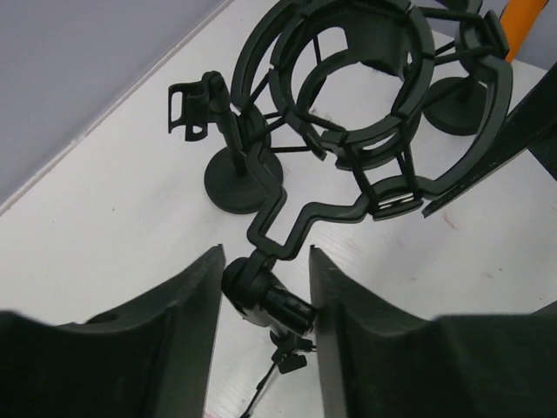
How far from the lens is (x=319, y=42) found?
2.035ft

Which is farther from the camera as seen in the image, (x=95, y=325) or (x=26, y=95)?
(x=26, y=95)

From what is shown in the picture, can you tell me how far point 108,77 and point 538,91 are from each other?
0.60 meters

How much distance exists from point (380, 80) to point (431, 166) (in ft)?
0.60

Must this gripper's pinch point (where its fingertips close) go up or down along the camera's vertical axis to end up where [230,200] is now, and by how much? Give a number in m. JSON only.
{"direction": "up", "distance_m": 0.036}

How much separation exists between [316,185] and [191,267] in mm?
389

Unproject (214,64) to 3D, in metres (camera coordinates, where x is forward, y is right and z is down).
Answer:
(0.610, -0.119, -0.267)

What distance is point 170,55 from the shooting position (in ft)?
2.06

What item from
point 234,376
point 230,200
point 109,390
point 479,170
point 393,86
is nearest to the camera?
point 109,390

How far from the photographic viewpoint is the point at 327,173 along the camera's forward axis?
19.72 inches

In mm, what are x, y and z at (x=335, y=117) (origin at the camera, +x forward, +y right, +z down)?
(544, 87, -152)

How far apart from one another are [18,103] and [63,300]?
0.28 meters

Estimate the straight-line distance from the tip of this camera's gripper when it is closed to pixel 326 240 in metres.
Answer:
0.32

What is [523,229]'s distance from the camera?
0.45 metres

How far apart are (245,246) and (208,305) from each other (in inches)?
13.39

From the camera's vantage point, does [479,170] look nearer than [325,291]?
No

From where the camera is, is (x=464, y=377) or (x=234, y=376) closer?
(x=464, y=377)

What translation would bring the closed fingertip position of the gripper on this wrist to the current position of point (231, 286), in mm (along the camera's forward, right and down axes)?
(-8, -14, 11)

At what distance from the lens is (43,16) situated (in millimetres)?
441

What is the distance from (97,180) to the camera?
20.40 inches

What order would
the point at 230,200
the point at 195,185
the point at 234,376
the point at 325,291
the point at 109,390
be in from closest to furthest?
the point at 109,390
the point at 325,291
the point at 234,376
the point at 230,200
the point at 195,185

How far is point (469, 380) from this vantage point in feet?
0.10

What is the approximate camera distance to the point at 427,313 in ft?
1.34

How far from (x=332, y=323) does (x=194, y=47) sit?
2.187 ft

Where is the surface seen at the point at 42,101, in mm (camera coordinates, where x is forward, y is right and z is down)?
(491, -348, -163)

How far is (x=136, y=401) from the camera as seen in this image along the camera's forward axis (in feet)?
0.22

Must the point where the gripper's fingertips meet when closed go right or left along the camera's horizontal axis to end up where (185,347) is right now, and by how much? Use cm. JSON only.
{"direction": "left", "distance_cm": 2.0}
